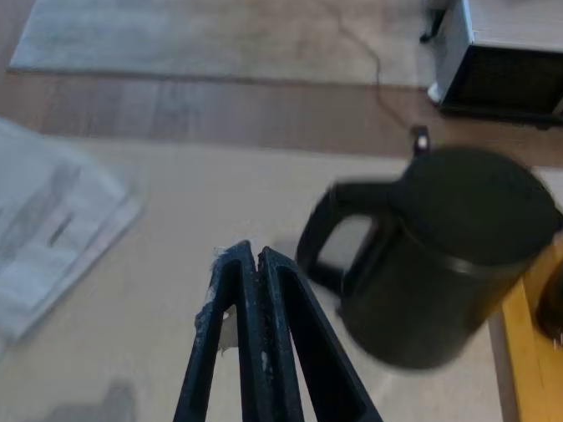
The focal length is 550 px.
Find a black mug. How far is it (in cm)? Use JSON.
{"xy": [466, 217], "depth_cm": 40.1}
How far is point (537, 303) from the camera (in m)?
0.537
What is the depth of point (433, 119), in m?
1.796
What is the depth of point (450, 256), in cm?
39.3
